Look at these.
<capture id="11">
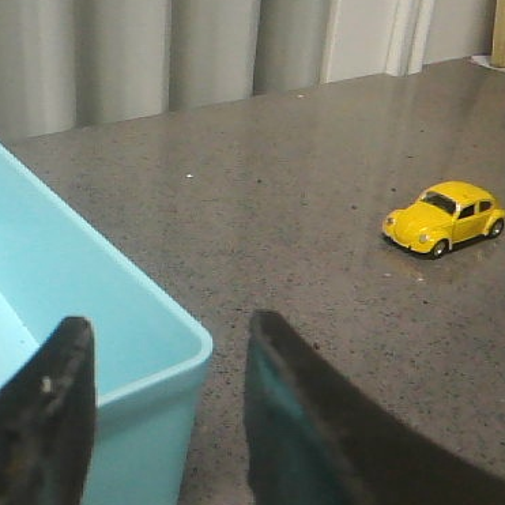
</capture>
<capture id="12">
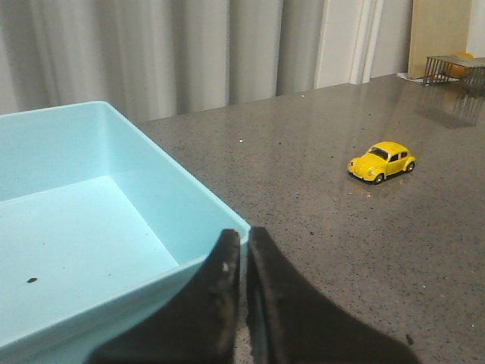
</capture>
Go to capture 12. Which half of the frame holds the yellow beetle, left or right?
right
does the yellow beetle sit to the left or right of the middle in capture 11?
right
